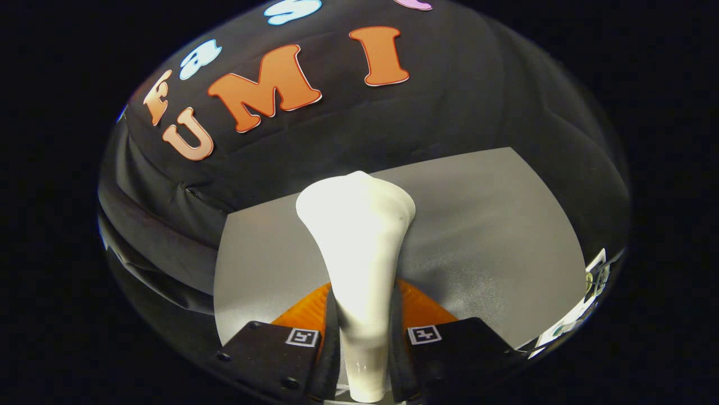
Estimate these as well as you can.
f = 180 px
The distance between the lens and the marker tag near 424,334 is 6.3 cm.
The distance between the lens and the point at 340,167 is 87.4 cm.
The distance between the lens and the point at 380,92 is 58.9 cm.
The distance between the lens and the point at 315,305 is 10.0 cm.
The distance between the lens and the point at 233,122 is 53.1 cm.
